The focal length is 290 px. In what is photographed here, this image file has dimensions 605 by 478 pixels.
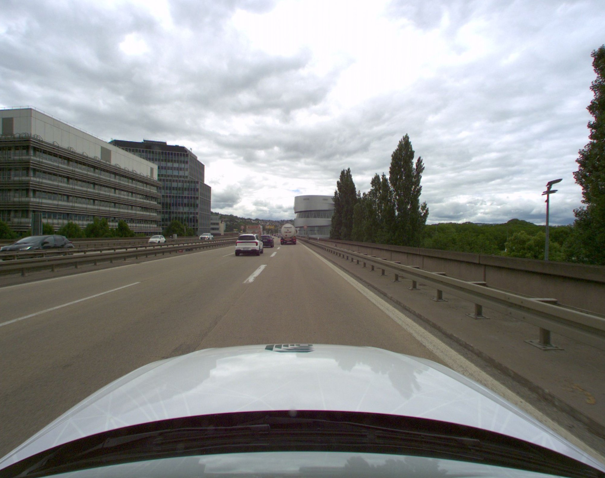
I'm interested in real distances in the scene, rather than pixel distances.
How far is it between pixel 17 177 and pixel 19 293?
7186 cm

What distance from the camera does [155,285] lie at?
8.87m

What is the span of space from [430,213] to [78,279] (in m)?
40.2

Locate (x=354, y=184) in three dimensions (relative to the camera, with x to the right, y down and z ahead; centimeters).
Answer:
(1234, -1308, 7084)

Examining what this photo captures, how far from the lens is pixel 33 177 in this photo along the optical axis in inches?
2229

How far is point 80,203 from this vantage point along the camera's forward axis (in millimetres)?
69422

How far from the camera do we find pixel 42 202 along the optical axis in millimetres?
58861

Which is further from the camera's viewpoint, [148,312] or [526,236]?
[526,236]

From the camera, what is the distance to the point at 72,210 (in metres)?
65.4

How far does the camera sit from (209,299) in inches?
276

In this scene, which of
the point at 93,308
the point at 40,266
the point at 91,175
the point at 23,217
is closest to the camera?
the point at 93,308

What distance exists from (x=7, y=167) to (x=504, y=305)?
3214 inches

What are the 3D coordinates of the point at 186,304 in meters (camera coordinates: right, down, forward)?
(-2.59, 1.43, 6.35)

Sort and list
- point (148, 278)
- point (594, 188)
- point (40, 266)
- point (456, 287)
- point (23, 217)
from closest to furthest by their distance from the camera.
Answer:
point (456, 287) → point (148, 278) → point (40, 266) → point (594, 188) → point (23, 217)

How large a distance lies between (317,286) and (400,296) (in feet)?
8.26

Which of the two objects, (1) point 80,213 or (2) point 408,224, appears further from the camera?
(1) point 80,213

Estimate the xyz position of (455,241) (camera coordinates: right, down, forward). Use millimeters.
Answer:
(25724, 369, 50985)

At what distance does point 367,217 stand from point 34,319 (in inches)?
2006

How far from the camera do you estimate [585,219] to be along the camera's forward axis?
13.9 m

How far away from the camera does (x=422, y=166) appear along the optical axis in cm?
4022

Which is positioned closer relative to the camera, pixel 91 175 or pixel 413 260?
pixel 413 260

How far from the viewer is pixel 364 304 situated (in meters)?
6.58

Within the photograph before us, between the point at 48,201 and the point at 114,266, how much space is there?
65.6 meters
